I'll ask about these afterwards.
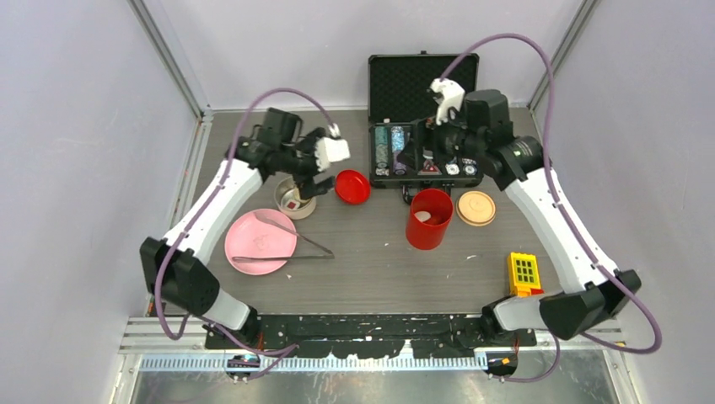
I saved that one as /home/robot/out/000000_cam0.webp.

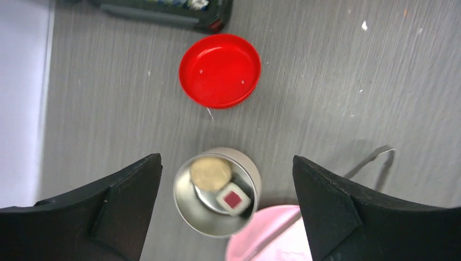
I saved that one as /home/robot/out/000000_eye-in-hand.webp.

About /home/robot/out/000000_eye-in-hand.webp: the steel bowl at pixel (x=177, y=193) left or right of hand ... Left
